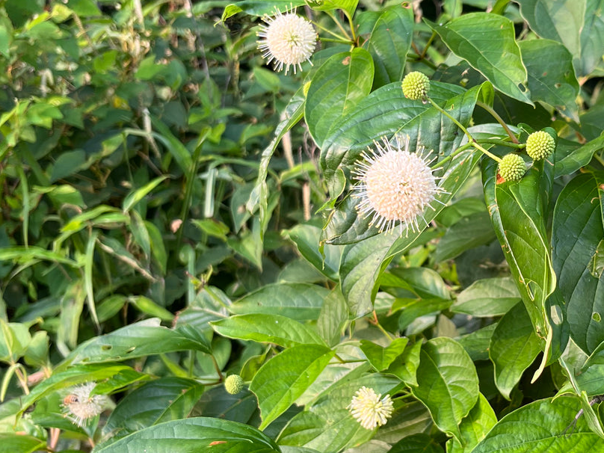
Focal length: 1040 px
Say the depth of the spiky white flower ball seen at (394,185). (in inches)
about 15.4 inches

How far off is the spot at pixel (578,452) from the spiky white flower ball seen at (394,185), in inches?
about 4.8 inches

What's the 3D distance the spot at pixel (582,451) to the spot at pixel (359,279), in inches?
about 4.7 inches

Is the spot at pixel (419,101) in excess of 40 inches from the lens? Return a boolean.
false

